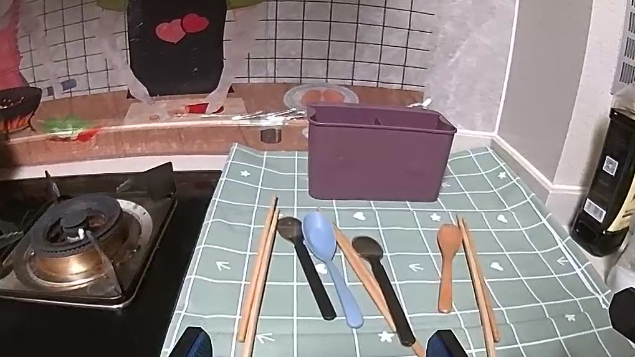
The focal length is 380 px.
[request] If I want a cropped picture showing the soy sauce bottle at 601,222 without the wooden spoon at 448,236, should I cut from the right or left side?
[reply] left
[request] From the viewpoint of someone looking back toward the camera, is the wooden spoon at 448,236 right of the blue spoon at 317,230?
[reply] no
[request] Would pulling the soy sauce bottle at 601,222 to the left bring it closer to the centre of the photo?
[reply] yes
